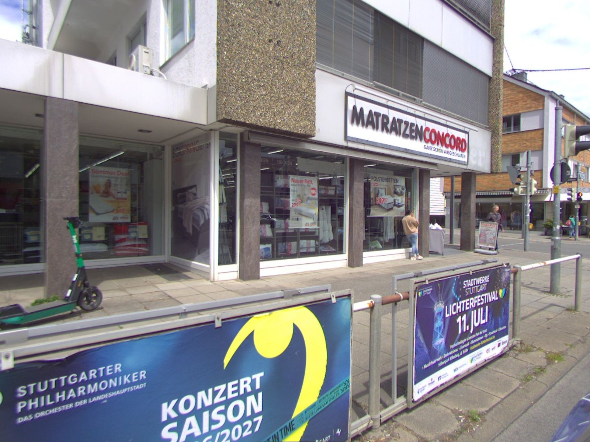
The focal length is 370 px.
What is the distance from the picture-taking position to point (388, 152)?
9797mm

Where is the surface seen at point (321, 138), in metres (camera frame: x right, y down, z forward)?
(0.58, -1.76, 8.08)

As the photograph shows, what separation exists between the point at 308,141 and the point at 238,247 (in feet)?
8.82

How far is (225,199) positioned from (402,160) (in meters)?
5.26

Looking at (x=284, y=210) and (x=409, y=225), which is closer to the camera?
(x=284, y=210)

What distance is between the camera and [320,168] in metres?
10.1

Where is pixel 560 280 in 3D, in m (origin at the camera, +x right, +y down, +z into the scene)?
(5.99, 1.28, 8.19)

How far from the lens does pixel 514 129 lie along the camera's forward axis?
2671 cm

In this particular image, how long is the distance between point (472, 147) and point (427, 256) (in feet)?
14.1

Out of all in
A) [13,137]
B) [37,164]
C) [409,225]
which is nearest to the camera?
[13,137]

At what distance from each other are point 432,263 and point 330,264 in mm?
3001

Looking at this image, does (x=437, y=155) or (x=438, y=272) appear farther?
(x=437, y=155)

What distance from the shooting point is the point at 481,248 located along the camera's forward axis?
13247mm

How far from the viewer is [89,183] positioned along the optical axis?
796cm

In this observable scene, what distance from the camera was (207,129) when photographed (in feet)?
23.7

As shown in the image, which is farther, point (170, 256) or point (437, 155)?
point (437, 155)

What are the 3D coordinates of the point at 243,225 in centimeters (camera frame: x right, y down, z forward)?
(-102, 9, 732)

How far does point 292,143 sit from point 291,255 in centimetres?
266

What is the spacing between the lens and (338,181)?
10.5m

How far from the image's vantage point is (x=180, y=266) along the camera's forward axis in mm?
8350

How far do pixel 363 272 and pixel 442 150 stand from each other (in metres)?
5.27

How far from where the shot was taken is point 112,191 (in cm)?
828

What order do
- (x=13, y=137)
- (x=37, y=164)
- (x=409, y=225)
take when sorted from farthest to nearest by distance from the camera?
(x=37, y=164)
(x=409, y=225)
(x=13, y=137)
